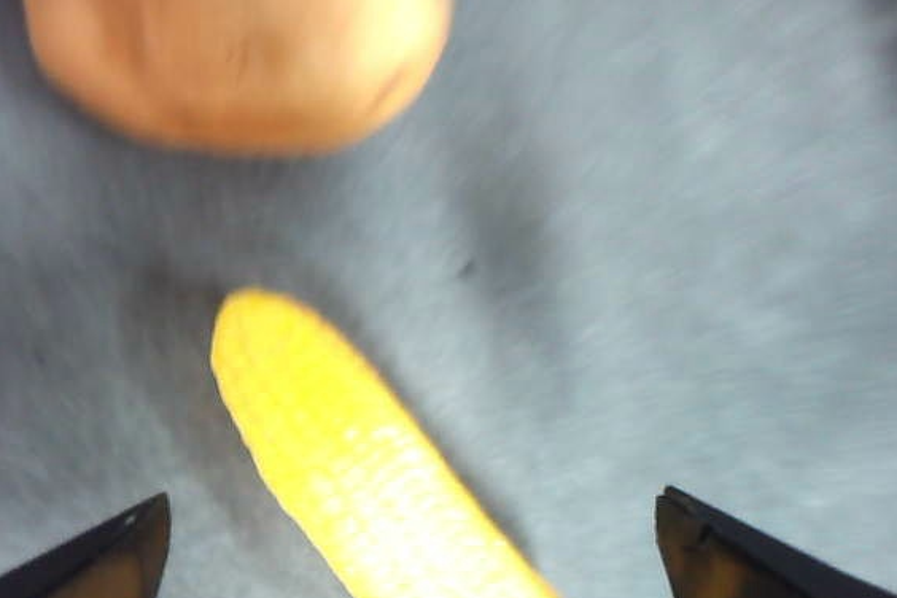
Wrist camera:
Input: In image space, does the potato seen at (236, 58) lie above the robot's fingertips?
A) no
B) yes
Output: B) yes
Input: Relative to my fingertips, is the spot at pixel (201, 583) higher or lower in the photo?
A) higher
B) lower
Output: B) lower
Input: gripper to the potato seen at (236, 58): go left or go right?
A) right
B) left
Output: B) left
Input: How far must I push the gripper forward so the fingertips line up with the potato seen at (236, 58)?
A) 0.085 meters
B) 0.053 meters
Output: B) 0.053 meters
